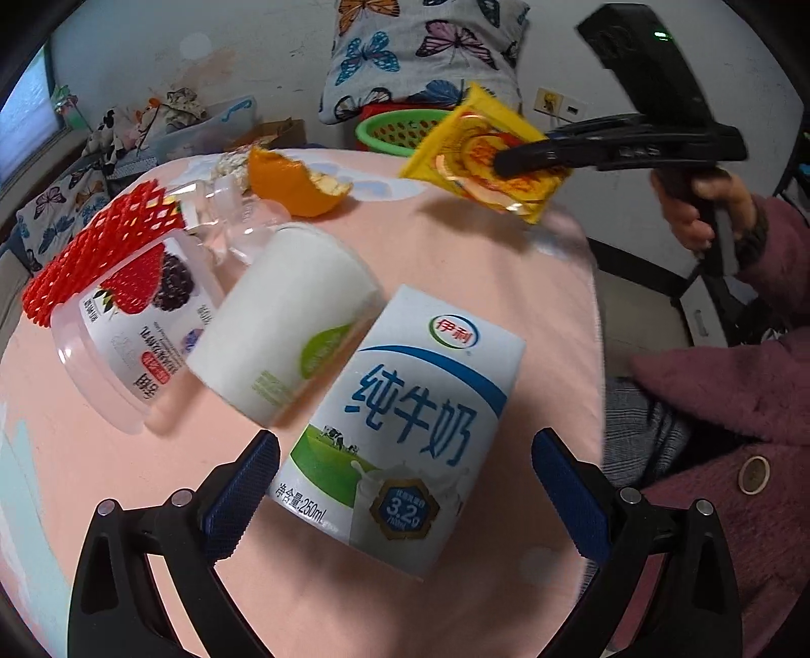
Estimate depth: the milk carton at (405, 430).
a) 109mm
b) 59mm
a) 109mm
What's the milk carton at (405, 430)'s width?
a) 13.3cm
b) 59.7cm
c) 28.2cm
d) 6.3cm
d) 6.3cm
